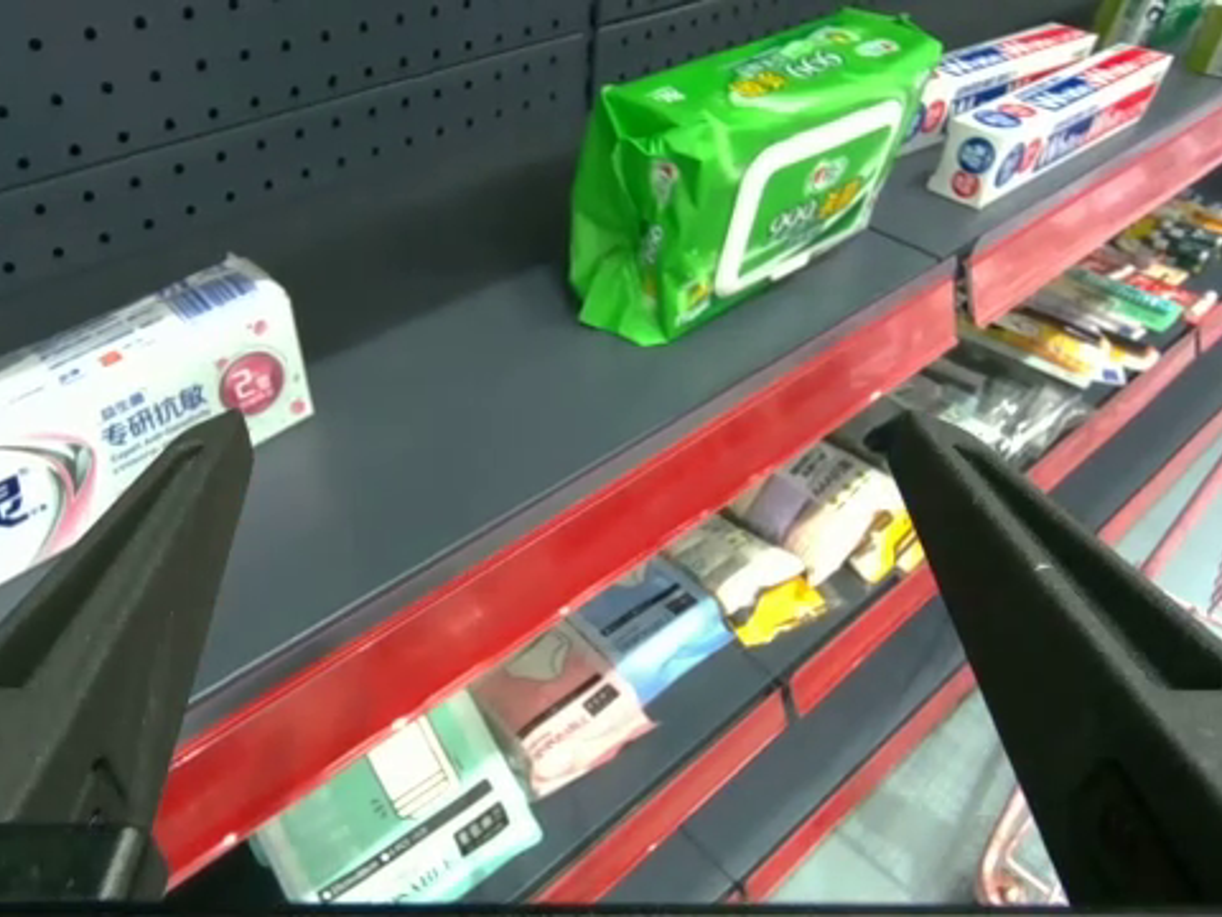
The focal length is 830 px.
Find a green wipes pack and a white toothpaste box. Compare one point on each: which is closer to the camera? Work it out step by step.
Green wipes pack: pixel (744, 143), depth ≈ 33.6 cm
White toothpaste box: pixel (1070, 110), depth ≈ 49.9 cm
Depths: 33.6 < 49.9
Closer: green wipes pack
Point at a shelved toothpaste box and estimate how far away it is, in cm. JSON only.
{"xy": [653, 622], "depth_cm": 73.6}
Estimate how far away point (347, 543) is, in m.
0.310
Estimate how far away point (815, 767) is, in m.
1.100
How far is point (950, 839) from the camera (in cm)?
115.3
